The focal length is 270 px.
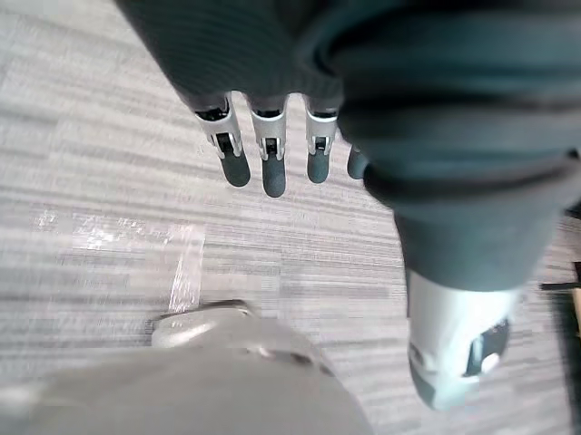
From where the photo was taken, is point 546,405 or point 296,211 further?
point 546,405

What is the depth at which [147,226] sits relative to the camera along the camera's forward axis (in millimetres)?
505

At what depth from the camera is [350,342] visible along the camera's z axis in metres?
0.642

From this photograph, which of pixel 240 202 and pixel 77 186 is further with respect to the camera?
pixel 240 202

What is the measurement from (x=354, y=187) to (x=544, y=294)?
96.2 cm

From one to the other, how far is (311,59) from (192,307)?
52.2 centimetres

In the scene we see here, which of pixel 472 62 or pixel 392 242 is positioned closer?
pixel 472 62

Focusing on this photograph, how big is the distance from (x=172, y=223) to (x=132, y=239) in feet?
0.240

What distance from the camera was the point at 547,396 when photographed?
0.964m

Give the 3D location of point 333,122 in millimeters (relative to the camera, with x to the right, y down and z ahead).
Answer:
(18, -51, 135)

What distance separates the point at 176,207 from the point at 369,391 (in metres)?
0.593

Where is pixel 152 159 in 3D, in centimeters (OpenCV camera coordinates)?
(-28.4, -13.0, 53.4)

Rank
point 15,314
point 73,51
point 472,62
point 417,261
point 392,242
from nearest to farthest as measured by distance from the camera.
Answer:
point 472,62 < point 417,261 < point 15,314 < point 73,51 < point 392,242

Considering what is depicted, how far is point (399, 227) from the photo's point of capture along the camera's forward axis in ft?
0.218

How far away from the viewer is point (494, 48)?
40mm

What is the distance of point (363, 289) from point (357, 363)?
173mm

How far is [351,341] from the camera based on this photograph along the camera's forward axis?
25.34 inches

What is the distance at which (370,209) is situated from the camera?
2.523 ft

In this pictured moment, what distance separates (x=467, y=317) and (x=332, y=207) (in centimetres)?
65.2

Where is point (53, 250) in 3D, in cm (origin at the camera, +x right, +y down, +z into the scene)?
(-39.3, 4.0, 43.8)

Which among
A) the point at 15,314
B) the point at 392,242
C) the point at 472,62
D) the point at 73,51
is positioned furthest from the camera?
the point at 392,242

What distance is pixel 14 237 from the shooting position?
1.377 feet

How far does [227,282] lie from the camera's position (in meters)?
0.545
